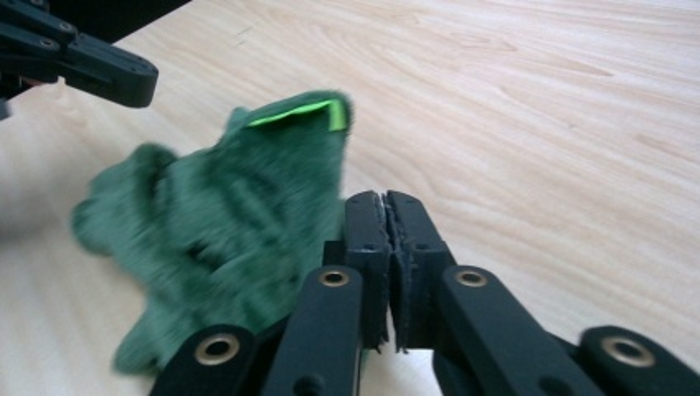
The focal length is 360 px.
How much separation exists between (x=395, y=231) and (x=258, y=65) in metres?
0.306

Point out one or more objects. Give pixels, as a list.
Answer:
- cloth (223, 223)

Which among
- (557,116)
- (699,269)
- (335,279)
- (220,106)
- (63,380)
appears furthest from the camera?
(220,106)

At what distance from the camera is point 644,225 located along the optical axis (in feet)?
0.603

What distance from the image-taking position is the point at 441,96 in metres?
0.273

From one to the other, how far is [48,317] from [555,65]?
386mm

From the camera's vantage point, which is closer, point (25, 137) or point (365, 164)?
point (365, 164)

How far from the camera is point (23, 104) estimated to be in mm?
390

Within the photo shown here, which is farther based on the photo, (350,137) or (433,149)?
(350,137)

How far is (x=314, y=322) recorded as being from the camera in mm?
59

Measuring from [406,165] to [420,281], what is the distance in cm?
16.5

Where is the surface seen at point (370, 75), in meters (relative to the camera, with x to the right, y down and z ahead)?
(0.018, -0.105, 0.306)

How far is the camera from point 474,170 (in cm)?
22.5

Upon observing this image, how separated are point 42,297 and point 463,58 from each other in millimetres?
348

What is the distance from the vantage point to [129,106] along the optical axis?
0.196m

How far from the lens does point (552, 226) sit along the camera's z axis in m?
0.192

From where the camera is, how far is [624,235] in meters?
0.183

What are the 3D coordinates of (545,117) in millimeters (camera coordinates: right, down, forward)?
(133, -54, 241)
